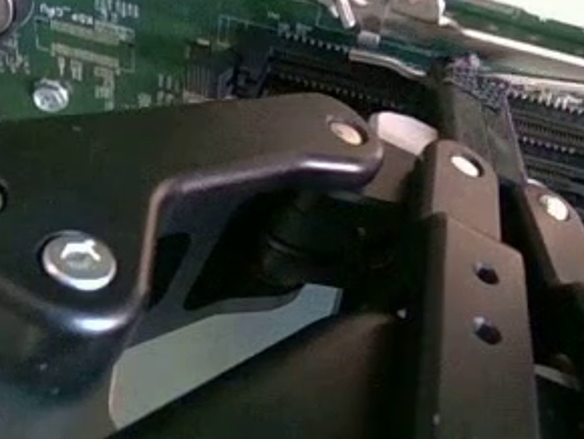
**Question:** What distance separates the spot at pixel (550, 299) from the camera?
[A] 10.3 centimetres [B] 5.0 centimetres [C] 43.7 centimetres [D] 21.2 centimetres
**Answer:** [A]

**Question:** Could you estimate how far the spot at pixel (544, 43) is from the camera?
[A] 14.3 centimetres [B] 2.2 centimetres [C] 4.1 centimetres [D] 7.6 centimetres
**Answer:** [A]

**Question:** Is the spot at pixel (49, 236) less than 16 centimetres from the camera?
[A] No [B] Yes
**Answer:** [B]

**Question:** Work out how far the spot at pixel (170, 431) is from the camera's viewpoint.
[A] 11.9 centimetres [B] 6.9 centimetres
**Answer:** [B]

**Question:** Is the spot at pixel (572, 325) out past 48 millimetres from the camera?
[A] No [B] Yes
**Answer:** [B]

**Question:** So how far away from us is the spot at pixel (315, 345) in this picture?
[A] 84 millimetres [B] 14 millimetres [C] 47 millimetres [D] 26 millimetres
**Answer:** [A]

